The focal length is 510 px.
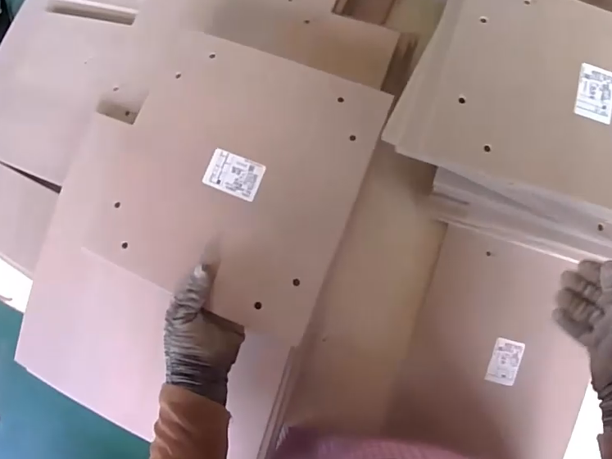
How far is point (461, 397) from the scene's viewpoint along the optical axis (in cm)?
61.5

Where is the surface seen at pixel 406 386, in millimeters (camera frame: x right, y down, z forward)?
(126, 208, 633)

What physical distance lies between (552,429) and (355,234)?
1.258 ft

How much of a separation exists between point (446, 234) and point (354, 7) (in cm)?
36.5

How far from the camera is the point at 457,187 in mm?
514

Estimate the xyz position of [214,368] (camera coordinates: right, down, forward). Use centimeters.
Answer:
(-9.6, 14.0, 49.2)

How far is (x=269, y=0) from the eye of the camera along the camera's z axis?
2.040ft

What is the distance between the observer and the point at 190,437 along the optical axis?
0.43 metres

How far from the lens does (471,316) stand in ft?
2.06

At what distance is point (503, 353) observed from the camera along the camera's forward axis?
612 millimetres

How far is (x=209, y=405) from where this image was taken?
0.46 m

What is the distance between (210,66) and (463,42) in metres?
0.28

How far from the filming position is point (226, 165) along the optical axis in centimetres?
52.5

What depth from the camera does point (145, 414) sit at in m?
0.53

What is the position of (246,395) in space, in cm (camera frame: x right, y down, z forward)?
(-6.6, 17.1, 50.1)
